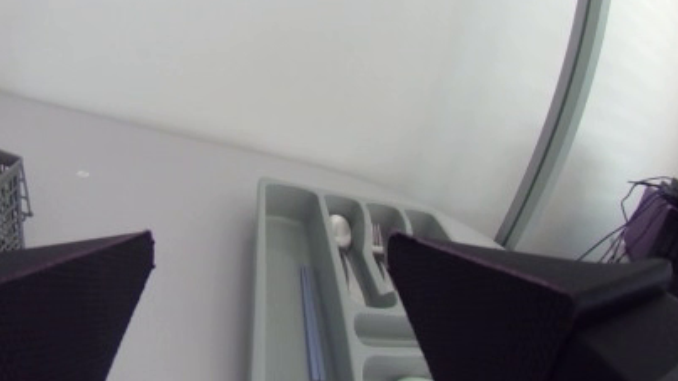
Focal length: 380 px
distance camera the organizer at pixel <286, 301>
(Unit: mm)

It's about 399 mm away.

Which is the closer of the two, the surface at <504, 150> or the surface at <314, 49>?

Going with the surface at <314, 49>.

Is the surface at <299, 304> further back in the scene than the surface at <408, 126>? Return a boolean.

False

